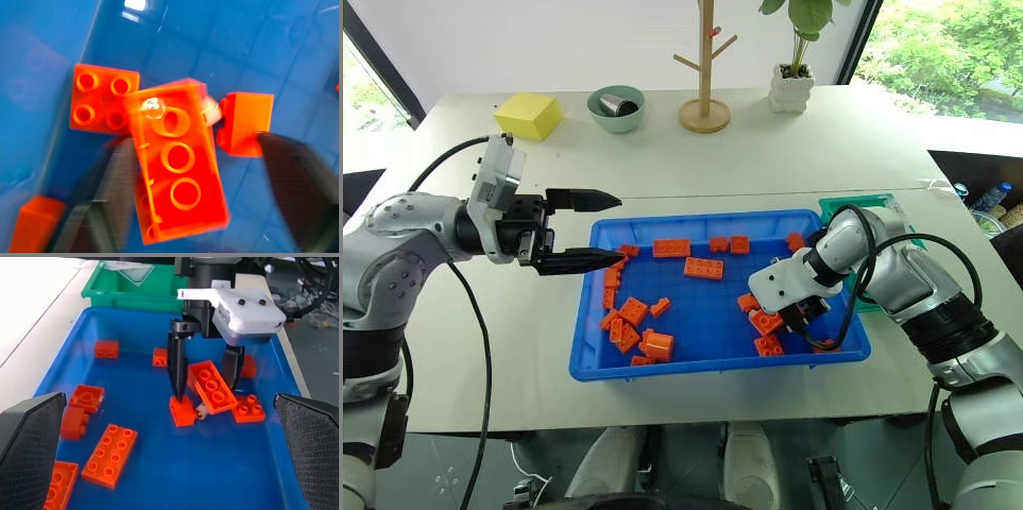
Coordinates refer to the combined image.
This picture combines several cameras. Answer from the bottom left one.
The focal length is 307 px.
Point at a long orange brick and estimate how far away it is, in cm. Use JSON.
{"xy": [212, 386], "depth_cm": 31.5}
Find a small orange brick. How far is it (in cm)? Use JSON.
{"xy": [184, 412], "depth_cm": 30.1}
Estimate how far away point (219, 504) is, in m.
0.244
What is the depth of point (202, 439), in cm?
29.2
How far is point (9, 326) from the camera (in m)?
0.465
